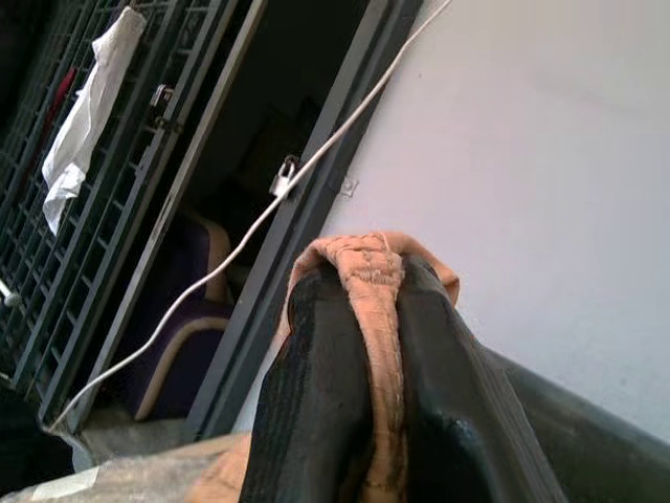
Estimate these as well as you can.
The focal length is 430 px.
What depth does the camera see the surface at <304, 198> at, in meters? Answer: 0.829 m.
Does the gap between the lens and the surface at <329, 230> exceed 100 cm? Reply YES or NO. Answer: NO.
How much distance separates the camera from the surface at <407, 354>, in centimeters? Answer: 6.1 cm.
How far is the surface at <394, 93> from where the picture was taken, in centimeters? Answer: 80.7 cm.
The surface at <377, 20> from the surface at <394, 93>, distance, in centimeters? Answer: 14.6 cm.
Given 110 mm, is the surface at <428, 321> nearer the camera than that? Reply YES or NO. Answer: YES.
